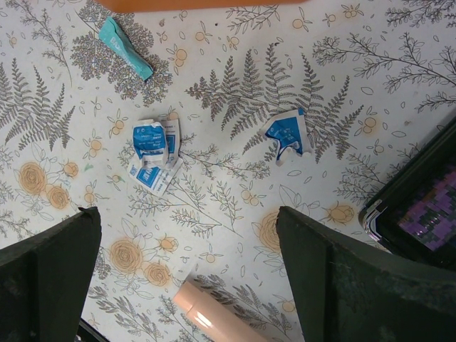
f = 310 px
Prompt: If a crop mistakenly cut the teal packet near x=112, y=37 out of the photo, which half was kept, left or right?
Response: Right.

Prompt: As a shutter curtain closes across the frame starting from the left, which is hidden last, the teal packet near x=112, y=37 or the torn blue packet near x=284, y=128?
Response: The torn blue packet.

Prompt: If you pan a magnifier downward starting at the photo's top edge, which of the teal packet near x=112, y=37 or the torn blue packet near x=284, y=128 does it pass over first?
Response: The teal packet.

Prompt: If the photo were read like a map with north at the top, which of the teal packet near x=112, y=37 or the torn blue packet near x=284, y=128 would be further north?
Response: The teal packet.

